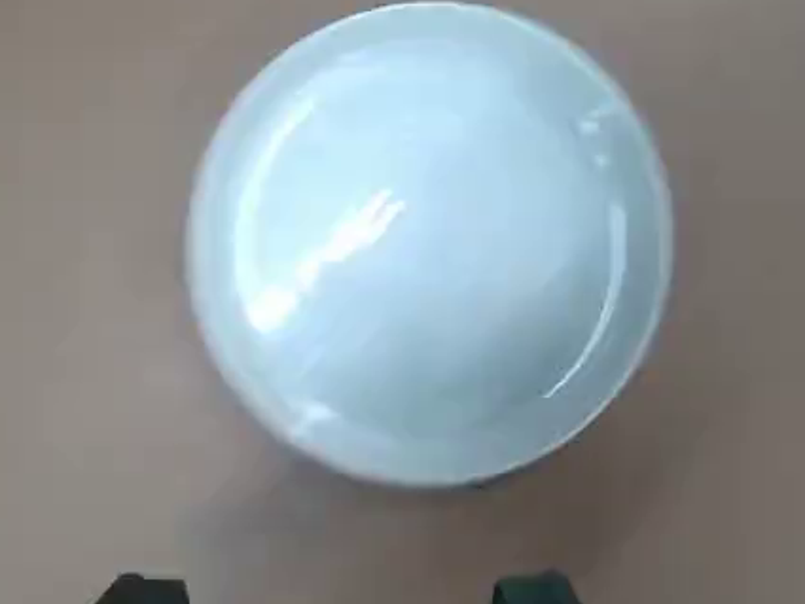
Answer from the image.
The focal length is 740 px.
Is the white plate near x=430, y=239 more than 0.27 m in width?
Answer:
No.
What distance separates the white plate near x=430, y=239 from the camera? Round it. Reply in plain English.
Answer:
About 0.30 m from the camera.
